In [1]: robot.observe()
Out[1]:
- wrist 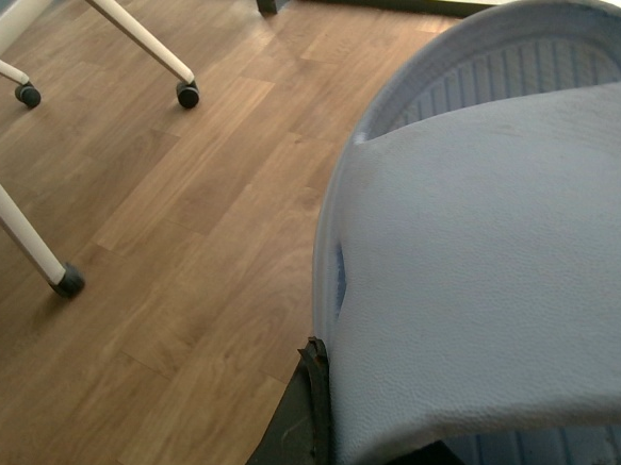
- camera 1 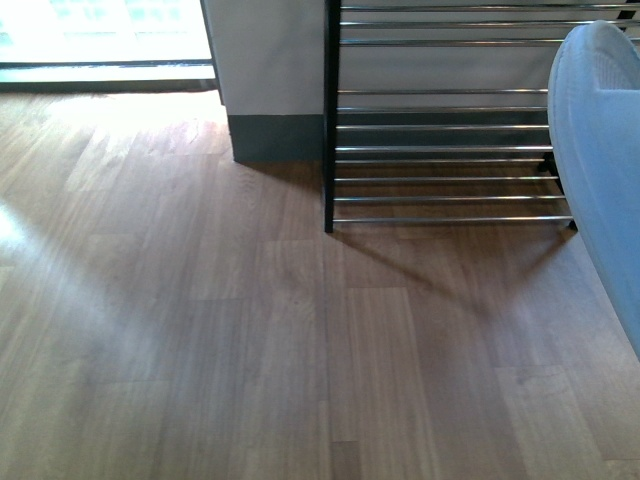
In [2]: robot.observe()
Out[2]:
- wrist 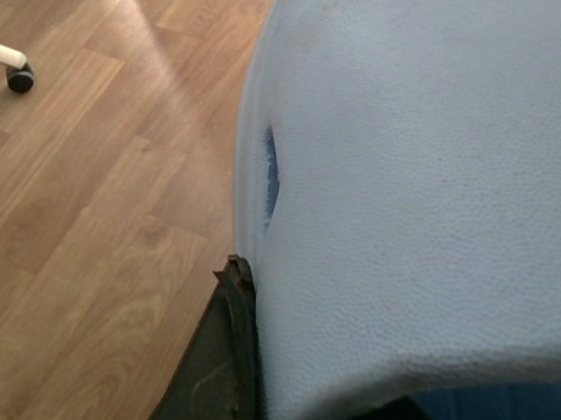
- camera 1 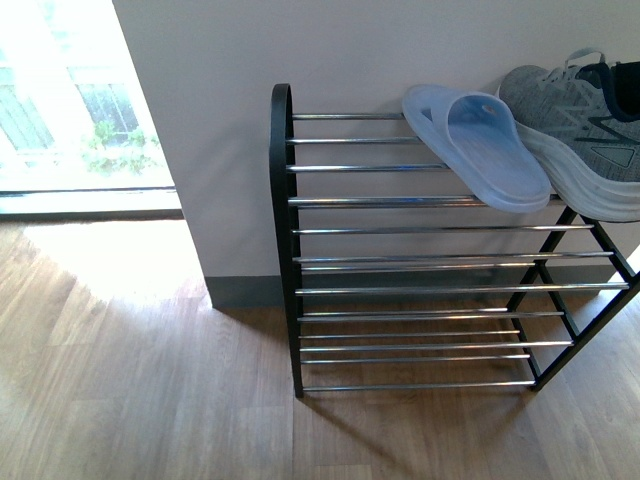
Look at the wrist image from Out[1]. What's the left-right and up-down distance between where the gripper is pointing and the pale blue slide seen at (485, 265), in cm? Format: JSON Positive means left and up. {"left_cm": -2.1, "up_cm": 3.5}
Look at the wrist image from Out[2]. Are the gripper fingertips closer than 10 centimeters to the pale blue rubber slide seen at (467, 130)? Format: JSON {"value": true}
